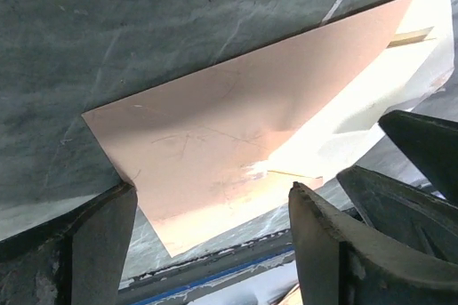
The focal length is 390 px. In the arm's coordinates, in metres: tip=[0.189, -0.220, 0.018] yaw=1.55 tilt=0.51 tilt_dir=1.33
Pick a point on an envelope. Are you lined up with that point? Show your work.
Envelope: at (260, 123)
Where the gripper would land: (194, 162)
Offset right in the image ≈ 0.029 m
Offset up in the image ≈ 0.012 m
Image right, in the arm's axes = (cos(yaw), sin(yaw)) = (cos(1.55), sin(1.55)) = (0.021, 1.000)
Image up, in the arm's axes = (-sin(yaw), cos(yaw)) = (-1.000, 0.021)
Move = offset right × image right + offset up × image up = 0.029 × (0.021, 1.000) + 0.012 × (-1.000, 0.021) = (-0.011, 0.029) m
Target = tip + move = (0.189, -0.220) + (-0.011, 0.029) = (0.178, -0.191) m
Length of the move = √((-0.011)² + 0.029²) = 0.031 m
Lined up (within 0.02 m)? 0.031 ≥ 0.02, so no
